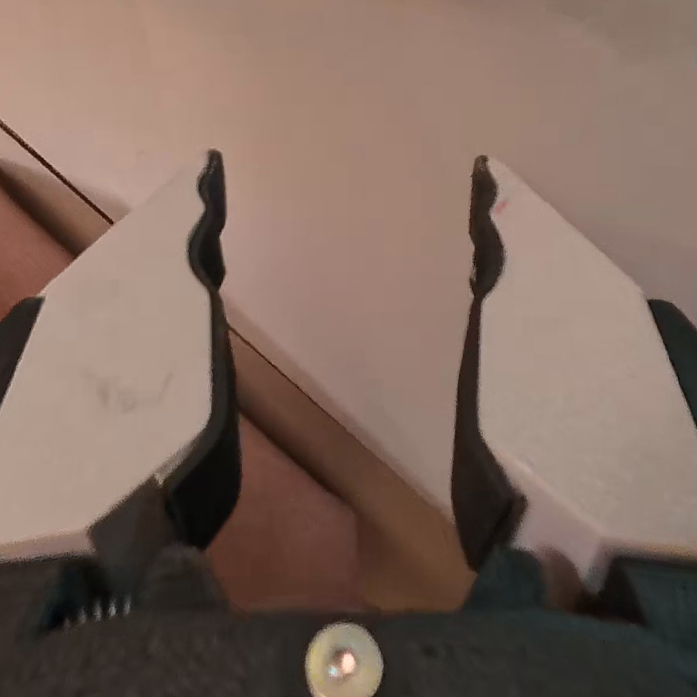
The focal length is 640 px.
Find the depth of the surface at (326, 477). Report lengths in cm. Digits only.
42.8
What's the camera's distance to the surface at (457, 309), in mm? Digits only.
409
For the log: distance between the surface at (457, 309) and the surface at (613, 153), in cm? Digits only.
15.0
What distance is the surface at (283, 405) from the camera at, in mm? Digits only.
422
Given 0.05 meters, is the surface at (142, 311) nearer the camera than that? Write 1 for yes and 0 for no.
0
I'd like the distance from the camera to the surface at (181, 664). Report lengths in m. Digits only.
0.056
